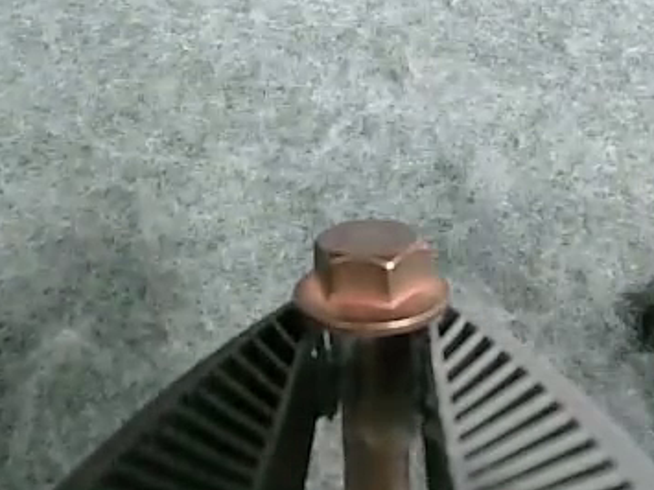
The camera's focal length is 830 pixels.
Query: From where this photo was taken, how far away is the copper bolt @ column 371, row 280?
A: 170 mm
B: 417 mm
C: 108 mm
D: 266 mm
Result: C
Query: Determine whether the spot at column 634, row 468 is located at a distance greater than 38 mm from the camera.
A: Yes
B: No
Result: A
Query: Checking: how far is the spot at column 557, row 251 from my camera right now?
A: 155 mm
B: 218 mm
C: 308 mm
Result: B
